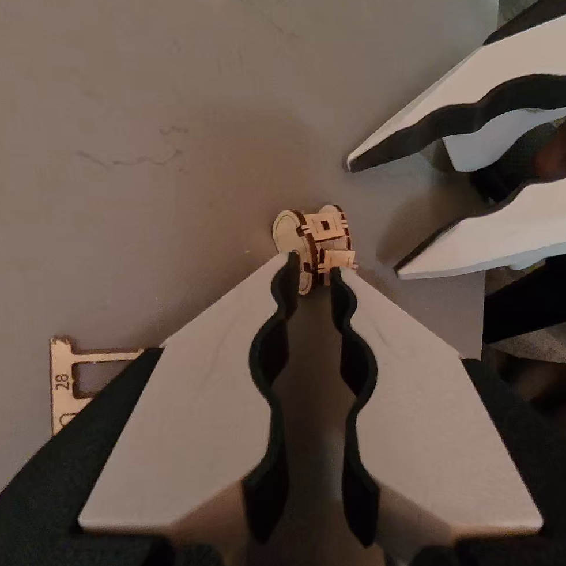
Input: Camera-to-pixel <545, 49> range?
Output: 162 millimetres
Input: Length of the straight line joining pixel <86, 57> and pixel <325, 191>?
Output: 89 millimetres
Input: Tell me the distance from the viewpoint to pixel <190, 237>.
Output: 147 millimetres
Input: Measured from the camera, is pixel <144, 93> farther than pixel <112, 440>?
Output: yes
Input: Please determine how far apart pixel <144, 93> and pixel <112, 440> are.
Output: 115 millimetres
